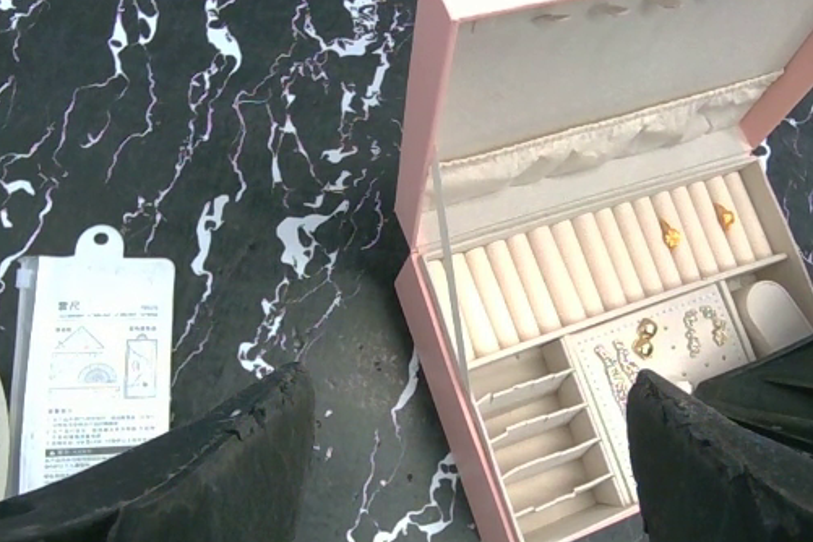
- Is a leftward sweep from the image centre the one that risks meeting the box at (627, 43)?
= no
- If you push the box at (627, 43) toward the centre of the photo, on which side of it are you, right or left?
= right
